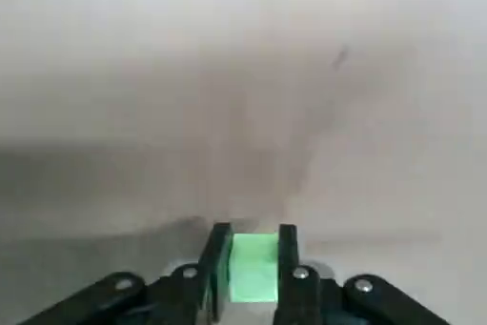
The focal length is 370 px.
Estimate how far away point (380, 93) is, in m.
0.16
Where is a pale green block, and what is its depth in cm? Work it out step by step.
Position in the image: (253, 256)
Edges: (253, 233), (253, 301)
Apparent size = 301 - 233 = 68 px
Physical size: about 2.5 cm
Depth = focal length * physical size / apparent size = 370 * 2.5 / 68 = 13.6 cm
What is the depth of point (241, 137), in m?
0.17
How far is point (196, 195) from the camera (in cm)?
17.6
